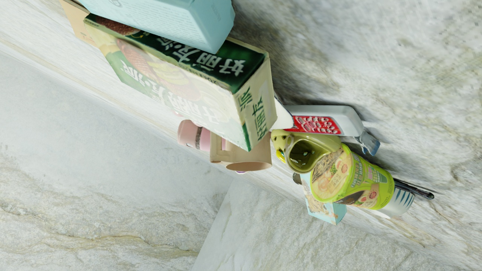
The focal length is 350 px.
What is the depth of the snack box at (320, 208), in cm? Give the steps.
Edges: (299, 174), (343, 217)
True span parallel to the image plane ≈ 13.4 cm
Span in the image = √((343 − 299)² + (217 − 174)²) = 62 px
Distance = focal length × true span / span in the image = 350 × 13.4 / 62 = 75.6 cm
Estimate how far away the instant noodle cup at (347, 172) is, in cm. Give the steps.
Edges: (310, 179), (393, 180)
True span parallel to the image plane ≈ 15.3 cm
Span in the image = √((393 − 310)² + (180 − 179)²) = 83 px
Distance = focal length × true span / span in the image = 350 × 15.3 / 83 = 64.5 cm
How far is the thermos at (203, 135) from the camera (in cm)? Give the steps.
Edges: (177, 130), (226, 144)
True span parallel to the image plane ≈ 11.0 cm
Span in the image = √((226 − 177)² + (144 − 130)²) = 51 px
Distance = focal length × true span / span in the image = 350 × 11.0 / 51 = 75.5 cm
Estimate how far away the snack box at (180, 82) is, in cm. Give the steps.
Edges: (84, 17), (275, 120)
True span parallel to the image plane ≈ 26.3 cm
Span in the image = √((275 − 84)² + (120 − 17)²) = 217 px
Distance = focal length × true span / span in the image = 350 × 26.3 / 217 = 42.4 cm
